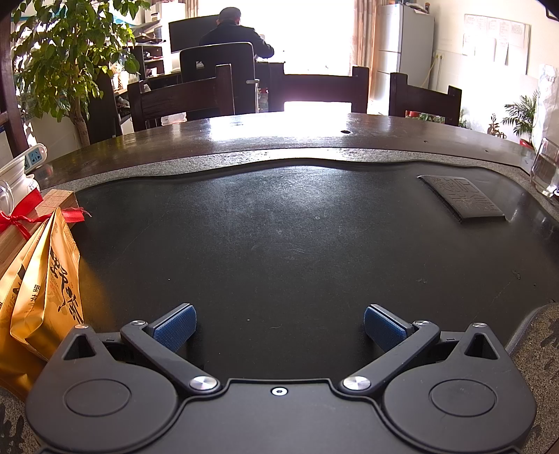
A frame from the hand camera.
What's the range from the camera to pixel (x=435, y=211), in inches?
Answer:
9.8in.
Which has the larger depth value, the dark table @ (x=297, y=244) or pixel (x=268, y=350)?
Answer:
The dark table @ (x=297, y=244).
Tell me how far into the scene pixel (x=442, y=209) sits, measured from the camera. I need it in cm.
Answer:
25.3cm.
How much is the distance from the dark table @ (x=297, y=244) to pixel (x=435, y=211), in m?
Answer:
0.162m.
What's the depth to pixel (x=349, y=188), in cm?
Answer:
28.0cm.
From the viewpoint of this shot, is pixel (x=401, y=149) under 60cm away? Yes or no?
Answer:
Yes.
